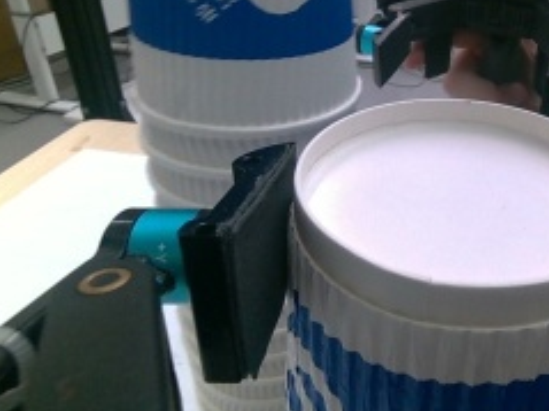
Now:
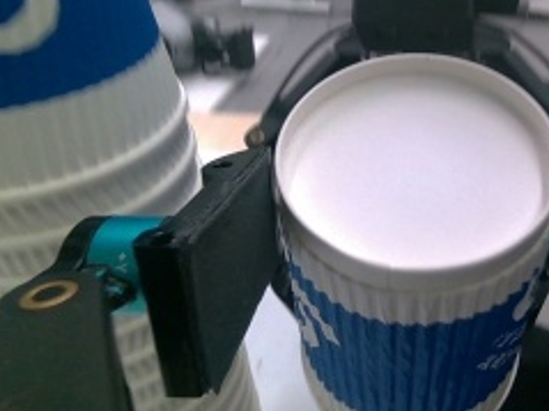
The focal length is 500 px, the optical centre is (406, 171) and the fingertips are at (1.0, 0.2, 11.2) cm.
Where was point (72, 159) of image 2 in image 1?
[270, 112]
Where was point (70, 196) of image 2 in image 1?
[263, 140]
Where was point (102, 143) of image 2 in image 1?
[293, 105]
